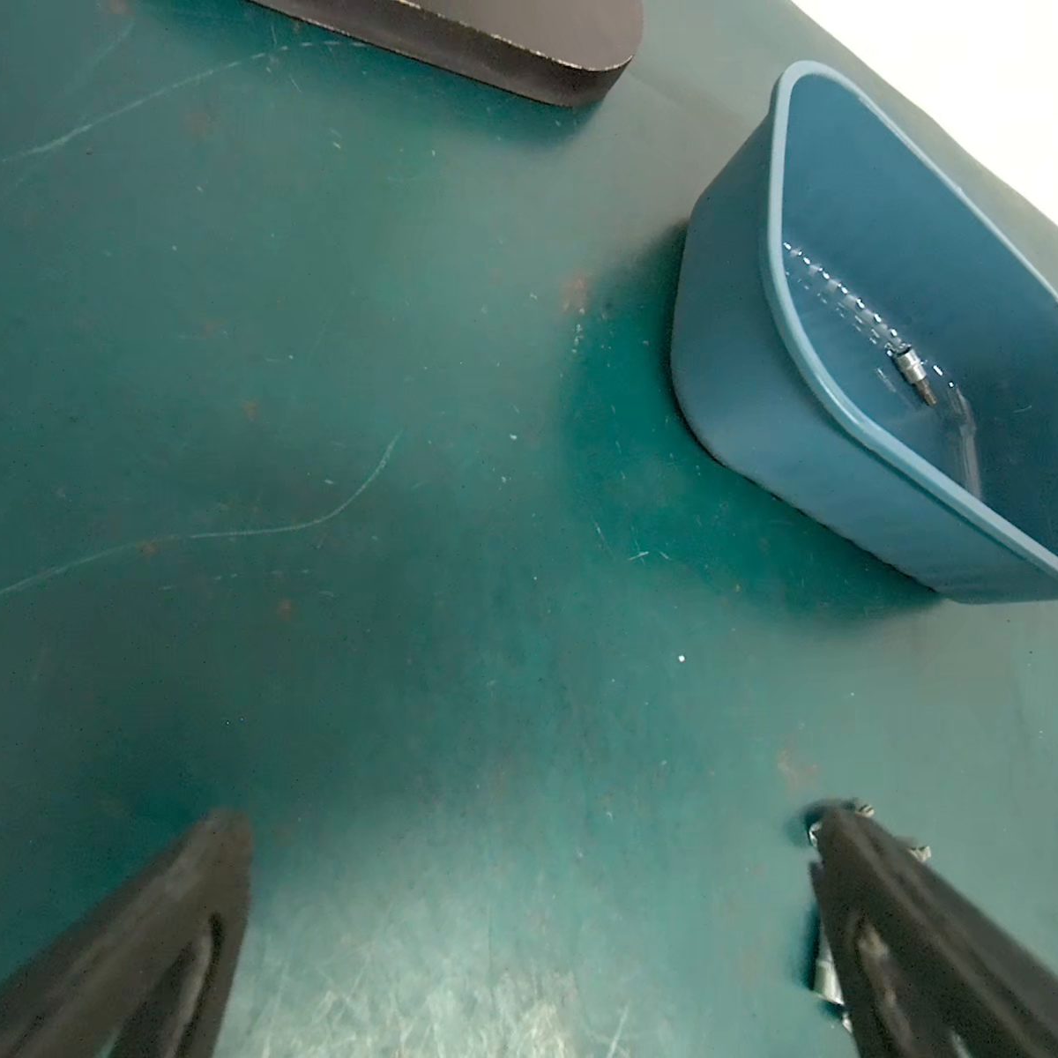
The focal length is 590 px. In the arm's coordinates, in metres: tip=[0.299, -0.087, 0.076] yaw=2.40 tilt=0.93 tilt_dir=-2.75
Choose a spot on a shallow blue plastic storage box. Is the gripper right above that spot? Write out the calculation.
Shallow blue plastic storage box: at (847, 262)
Spot straight below the gripper: (411, 812)
Error right in the picture ≈ 0.203 m
Error up in the picture ≈ 0.228 m
Picture right, in the arm's axes = (cos(yaw), sin(yaw)) = (cos(2.40), sin(2.40)) = (-0.737, 0.675)
Picture up, in the arm's axes = (-sin(yaw), cos(yaw)) = (-0.675, -0.737)
Move = error right × picture right + error up × picture up = 0.203 × (-0.737, 0.675) + 0.228 × (-0.675, -0.737) = (-0.304, -0.031) m
Target = tip + move = (0.299, -0.087) + (-0.304, -0.031) = (-0.005, -0.118) m
Length of the move = √((-0.304)² + (-0.031)²) = 0.306 m
Lined up (within 0.02 m)? 0.306 ≥ 0.02, so no
